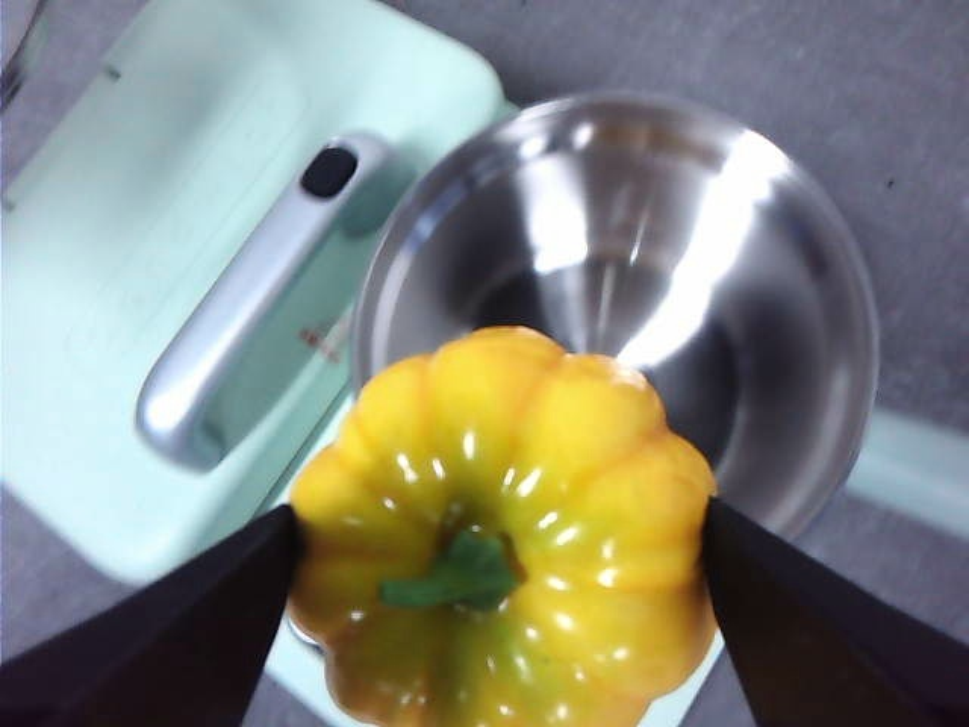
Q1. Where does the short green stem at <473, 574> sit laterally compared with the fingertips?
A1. Left: 0.5 cm

